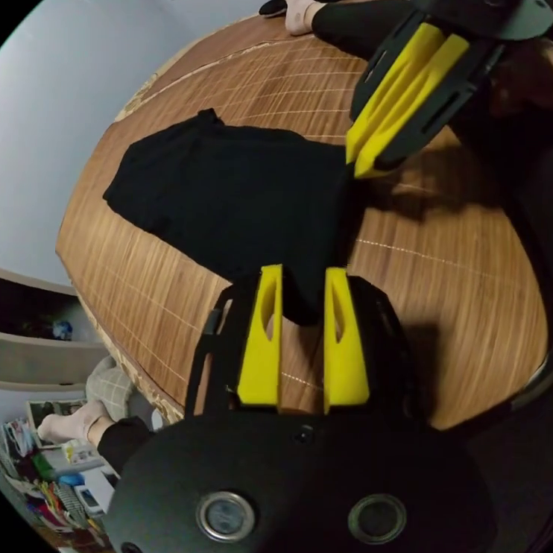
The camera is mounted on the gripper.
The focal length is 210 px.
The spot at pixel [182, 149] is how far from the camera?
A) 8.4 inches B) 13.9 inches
B
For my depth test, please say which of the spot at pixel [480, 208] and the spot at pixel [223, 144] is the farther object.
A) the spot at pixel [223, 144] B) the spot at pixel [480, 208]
A
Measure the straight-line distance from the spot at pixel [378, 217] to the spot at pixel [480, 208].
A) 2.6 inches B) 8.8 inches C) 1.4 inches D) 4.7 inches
D
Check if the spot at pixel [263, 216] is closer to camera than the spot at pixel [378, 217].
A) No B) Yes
A
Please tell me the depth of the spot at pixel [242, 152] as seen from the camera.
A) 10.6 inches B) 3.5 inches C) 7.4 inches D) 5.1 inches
A
